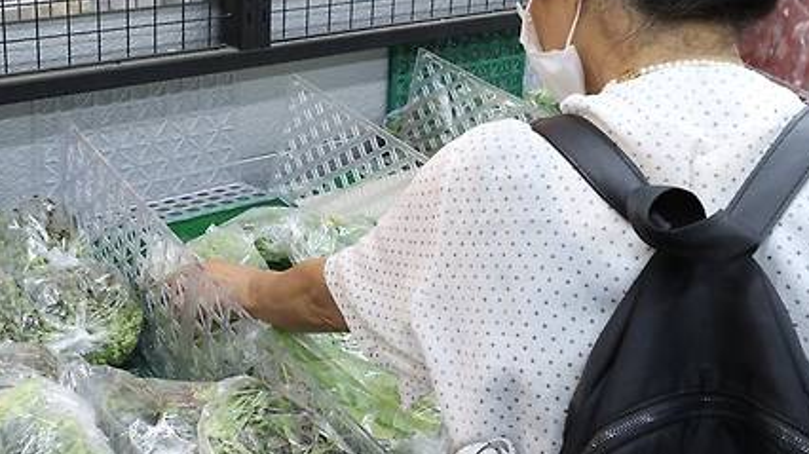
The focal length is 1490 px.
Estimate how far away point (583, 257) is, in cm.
103.0
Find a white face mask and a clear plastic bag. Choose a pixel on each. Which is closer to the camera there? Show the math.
White face mask: pixel (553, 61), depth ≈ 119.9 cm
Clear plastic bag: pixel (280, 236), depth ≈ 162.5 cm
Depths: 119.9 < 162.5
Answer: white face mask
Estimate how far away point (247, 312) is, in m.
1.319
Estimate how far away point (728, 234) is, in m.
0.972
